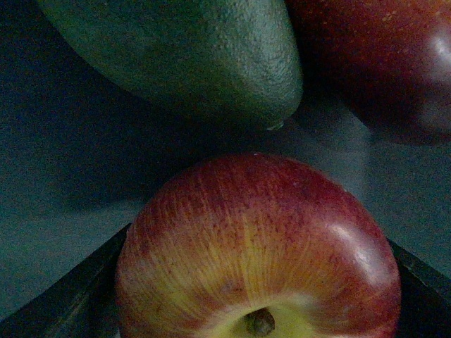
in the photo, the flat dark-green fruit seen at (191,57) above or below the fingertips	above
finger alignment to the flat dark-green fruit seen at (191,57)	left: 1.6 cm, up: 6.0 cm
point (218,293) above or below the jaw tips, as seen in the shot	below
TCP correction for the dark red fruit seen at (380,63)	right: 3.5 cm, up: 5.7 cm
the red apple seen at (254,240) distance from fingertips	4.0 cm
